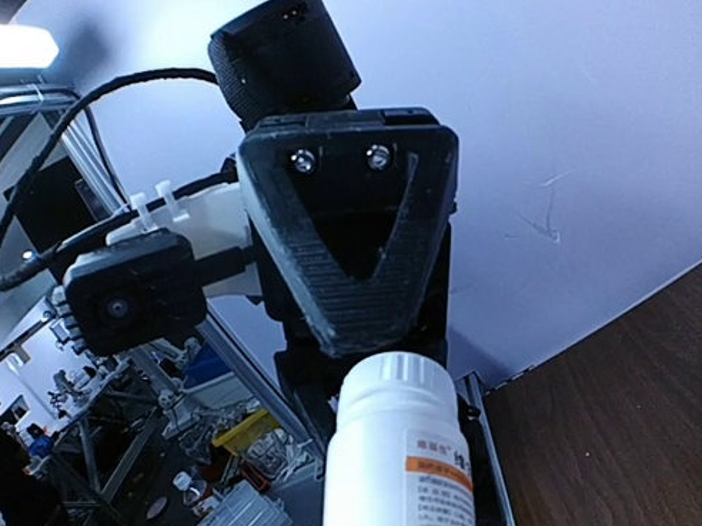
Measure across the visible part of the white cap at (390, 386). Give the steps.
Physical size: about 2.6 cm
Edge pixels: (342, 388), (453, 385)
Apparent size = sqrt((453 - 342)^2 + (388 - 385)^2) = 111 px
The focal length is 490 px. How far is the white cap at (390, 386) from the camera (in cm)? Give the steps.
Depth = focal length * physical size / apparent size = 490 * 2.6 / 111 = 11.5 cm
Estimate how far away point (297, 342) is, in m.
0.183
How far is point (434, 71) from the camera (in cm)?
58.7
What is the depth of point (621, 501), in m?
0.413
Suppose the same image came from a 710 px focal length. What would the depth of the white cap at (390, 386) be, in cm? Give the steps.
Depth = focal length * physical size / apparent size = 710 * 2.6 / 111 = 16.6 cm
